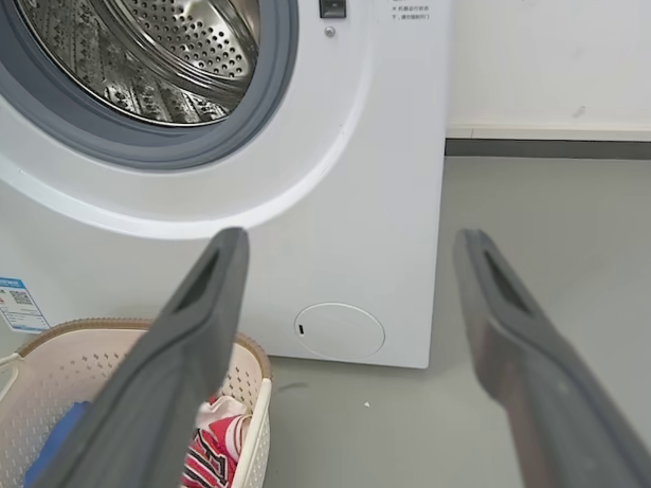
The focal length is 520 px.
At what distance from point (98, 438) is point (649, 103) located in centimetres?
117.8

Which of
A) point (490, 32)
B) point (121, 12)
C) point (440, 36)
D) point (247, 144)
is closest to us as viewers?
point (440, 36)

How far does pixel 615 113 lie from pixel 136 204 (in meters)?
0.926

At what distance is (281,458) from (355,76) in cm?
45.5

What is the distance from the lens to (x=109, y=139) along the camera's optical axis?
56.3cm

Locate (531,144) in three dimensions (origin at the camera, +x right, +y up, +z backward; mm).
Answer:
(438, 214, -1090)

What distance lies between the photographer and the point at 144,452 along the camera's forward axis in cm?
7.0

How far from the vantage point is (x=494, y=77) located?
3.333 ft

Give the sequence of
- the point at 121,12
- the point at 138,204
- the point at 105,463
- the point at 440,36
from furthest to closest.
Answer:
the point at 121,12 > the point at 138,204 > the point at 440,36 > the point at 105,463

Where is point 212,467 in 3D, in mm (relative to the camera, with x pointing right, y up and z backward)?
(-116, -227, -547)

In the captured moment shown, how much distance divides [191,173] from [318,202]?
143 millimetres

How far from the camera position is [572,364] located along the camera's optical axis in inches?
3.14

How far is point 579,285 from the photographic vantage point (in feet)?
2.703

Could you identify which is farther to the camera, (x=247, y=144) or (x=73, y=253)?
(x=73, y=253)

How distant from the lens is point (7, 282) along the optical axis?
2.344 feet

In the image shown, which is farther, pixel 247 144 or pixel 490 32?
pixel 490 32

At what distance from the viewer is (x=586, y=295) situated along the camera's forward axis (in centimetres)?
80.5

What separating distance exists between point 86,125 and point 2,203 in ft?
0.498

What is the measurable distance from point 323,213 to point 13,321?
0.529 meters

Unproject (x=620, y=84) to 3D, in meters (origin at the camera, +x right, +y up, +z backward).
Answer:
(0.574, 0.312, -0.979)

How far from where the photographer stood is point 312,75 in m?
0.467

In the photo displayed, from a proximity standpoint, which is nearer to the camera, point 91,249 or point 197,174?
point 197,174

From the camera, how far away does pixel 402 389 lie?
2.311ft
